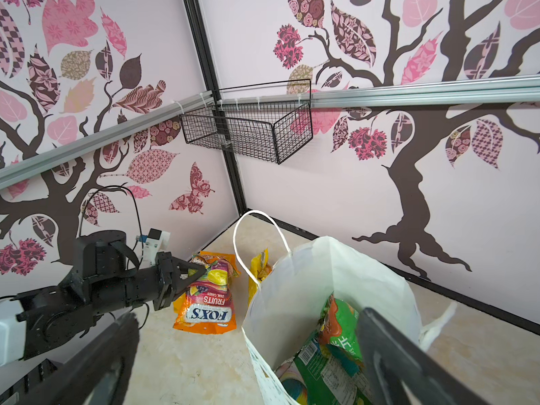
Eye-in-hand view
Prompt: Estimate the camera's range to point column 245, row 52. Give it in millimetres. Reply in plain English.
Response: Close to 615 millimetres.

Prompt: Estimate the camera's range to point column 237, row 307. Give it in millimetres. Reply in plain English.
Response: Close to 603 millimetres.

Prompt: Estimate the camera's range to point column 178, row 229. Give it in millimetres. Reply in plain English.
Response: Close to 781 millimetres.

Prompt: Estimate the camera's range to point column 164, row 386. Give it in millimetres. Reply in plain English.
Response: Close to 479 millimetres.

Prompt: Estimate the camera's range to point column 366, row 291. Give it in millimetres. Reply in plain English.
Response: Close to 379 millimetres.

